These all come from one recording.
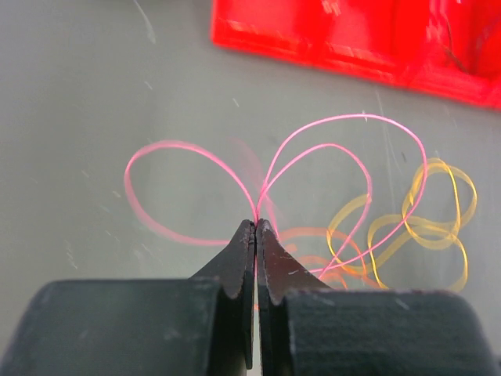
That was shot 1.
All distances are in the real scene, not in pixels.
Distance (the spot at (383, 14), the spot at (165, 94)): 0.31 meters.
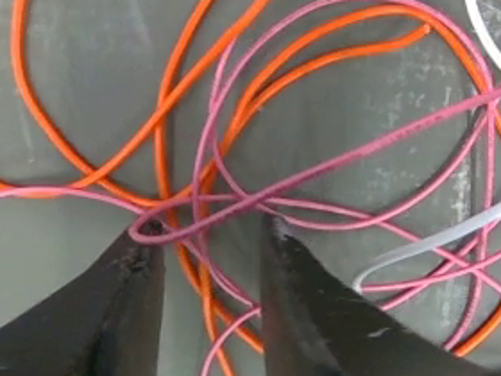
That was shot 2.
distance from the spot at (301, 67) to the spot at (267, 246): 0.04 meters.
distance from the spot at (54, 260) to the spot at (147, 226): 0.03 meters.
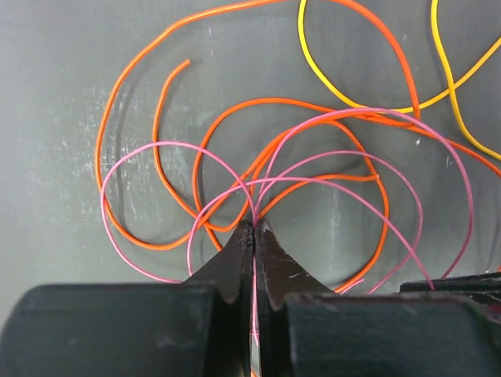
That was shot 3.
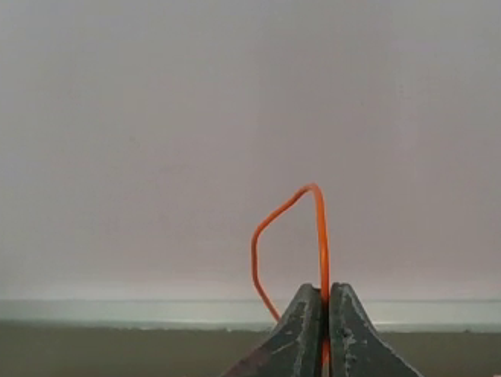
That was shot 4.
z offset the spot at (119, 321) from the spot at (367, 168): 0.18 meters.
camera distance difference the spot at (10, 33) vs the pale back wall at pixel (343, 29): 0.05 meters.
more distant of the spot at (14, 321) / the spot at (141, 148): The spot at (14, 321).
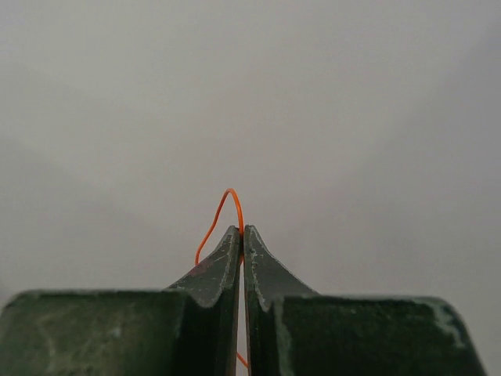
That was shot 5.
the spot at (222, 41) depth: 0.32 meters.
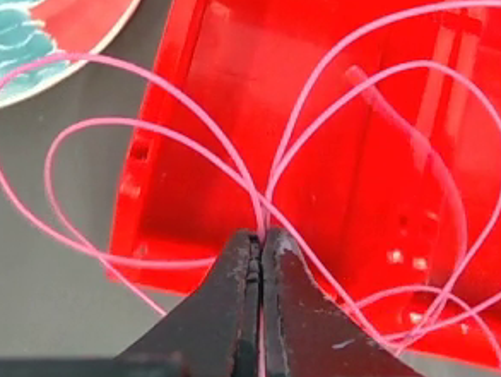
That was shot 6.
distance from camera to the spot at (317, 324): 0.09 meters.
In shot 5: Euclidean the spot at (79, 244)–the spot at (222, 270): 0.45 meters.
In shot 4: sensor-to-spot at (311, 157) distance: 0.40 meters.
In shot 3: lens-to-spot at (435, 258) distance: 0.15 meters.
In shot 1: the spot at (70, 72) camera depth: 0.35 meters.
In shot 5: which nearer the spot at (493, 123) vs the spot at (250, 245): The spot at (250, 245).
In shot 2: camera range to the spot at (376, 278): 0.16 meters.
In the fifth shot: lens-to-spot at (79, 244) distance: 0.46 meters.
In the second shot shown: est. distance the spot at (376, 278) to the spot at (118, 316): 0.08 meters.
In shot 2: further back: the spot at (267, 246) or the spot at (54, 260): The spot at (54, 260).
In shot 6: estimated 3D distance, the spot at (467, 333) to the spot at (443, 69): 0.12 meters.
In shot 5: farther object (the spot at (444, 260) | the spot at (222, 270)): The spot at (444, 260).
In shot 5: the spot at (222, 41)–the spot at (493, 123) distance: 0.29 meters.
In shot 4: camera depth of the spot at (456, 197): 0.40 meters.
